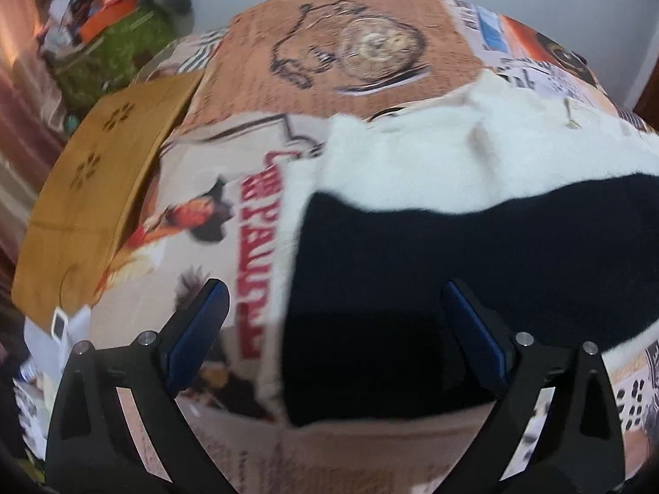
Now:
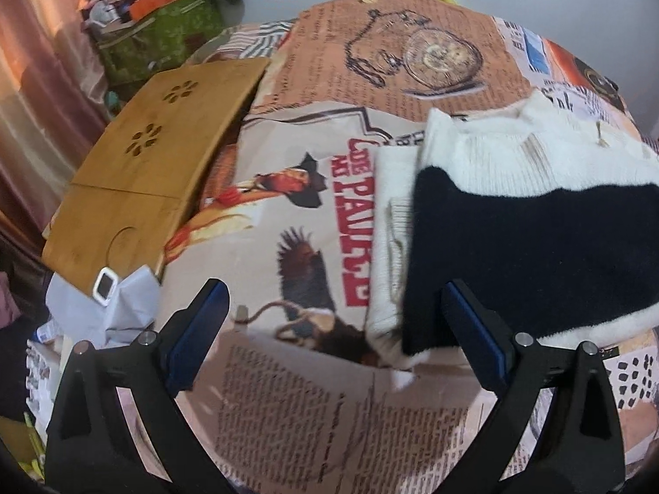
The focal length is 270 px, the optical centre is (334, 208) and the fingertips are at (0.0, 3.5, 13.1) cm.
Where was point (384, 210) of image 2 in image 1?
[279, 244]
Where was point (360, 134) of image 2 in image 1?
[280, 145]
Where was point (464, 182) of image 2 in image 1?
[373, 198]
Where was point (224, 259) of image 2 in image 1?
[129, 307]
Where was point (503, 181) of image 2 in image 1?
[431, 193]
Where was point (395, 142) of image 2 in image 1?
[307, 154]
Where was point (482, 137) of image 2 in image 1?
[410, 136]
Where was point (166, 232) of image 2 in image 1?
[104, 269]
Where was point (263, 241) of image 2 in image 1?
[162, 286]
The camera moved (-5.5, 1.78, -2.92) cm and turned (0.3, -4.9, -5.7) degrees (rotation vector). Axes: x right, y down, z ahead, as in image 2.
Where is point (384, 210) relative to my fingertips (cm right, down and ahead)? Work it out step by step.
Same point in image 1: (279, 244)
Lens distortion: small
With the camera's turn undone = (279, 244) rotated by (-0.3, 4.9, 5.7) degrees = (299, 240)
Parallax in x = 299 - 384 = -85 px
Pixels from centre = 299 - 334 = -35 px
Depth = (focal length * move right - pixels from centre * move ahead) / parallax = (270 * (-5.5) - (-35) * (-2.92)) / (-85) = (-1485 - 102.2) / (-85) = -1587.2 / (-85) = 18.7 cm
Right of the camera = (x - centre x) * depth / focal length = (384 - 334) * 18.7 / 270 = 3.5 cm
Down from the camera = (y - centre y) * depth / focal length = (210 - 208) * 18.7 / 270 = 0.1 cm
Offset = (right, down, depth) - fingertips = (3.5, 0.1, 18.7) - (0.0, 3.5, 13.1) = (3.5, -3.4, 5.6) cm
Would closing now pinch that exact spot? no
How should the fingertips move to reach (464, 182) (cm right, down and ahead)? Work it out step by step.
Same point in image 1: (373, 198)
Lens distortion: too large to triangulate
Depth ~ 17.2 cm
Right of the camera ~ 9.1 cm
Down from the camera ~ -1.8 cm
Offset = (right, down, depth) - fingertips = (9.1, -1.8, 17.2) - (0.0, 3.5, 13.1) = (9.1, -5.3, 4.1) cm
Would closing now pinch that exact spot? no
